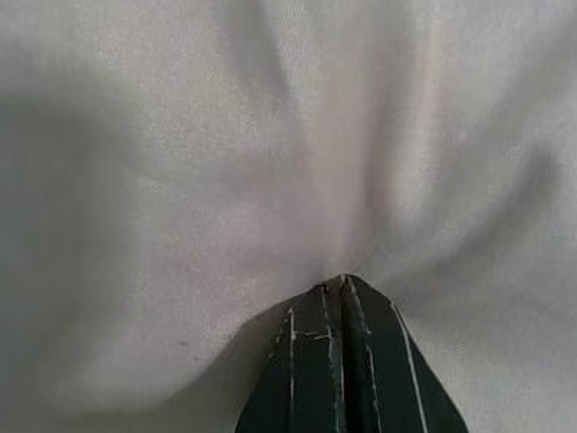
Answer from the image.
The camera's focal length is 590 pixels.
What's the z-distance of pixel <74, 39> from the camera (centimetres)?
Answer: 6.9
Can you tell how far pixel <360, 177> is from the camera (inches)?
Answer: 3.6
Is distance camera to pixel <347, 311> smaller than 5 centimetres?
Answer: no
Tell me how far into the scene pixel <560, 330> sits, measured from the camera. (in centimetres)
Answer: 10.1
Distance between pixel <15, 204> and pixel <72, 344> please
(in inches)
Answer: 0.9
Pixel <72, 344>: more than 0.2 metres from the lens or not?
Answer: no
